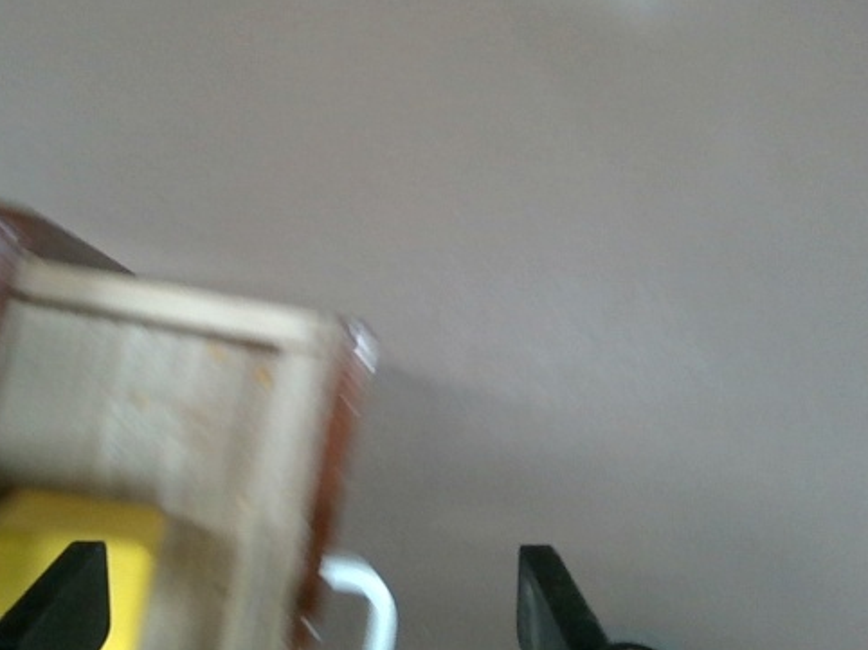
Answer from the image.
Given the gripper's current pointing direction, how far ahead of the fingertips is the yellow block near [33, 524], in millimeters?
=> 45mm
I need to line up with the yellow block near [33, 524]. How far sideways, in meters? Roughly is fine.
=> Left: 0.09m
